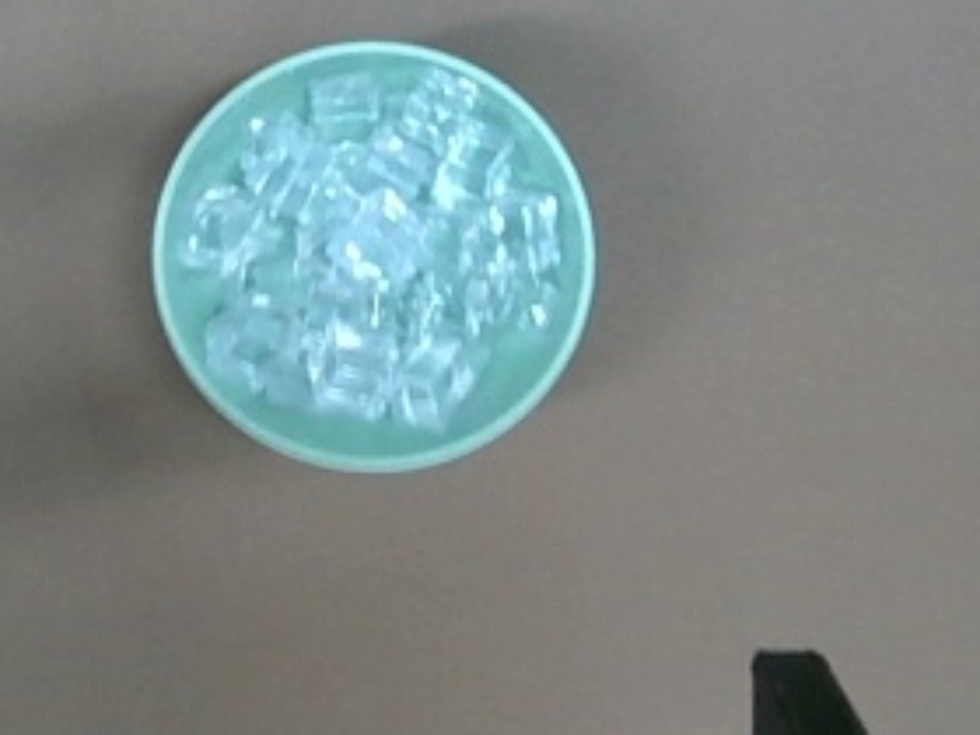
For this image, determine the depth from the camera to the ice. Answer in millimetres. Approx. 428 mm.
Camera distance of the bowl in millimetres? Approx. 423 mm.
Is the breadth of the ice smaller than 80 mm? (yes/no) No.
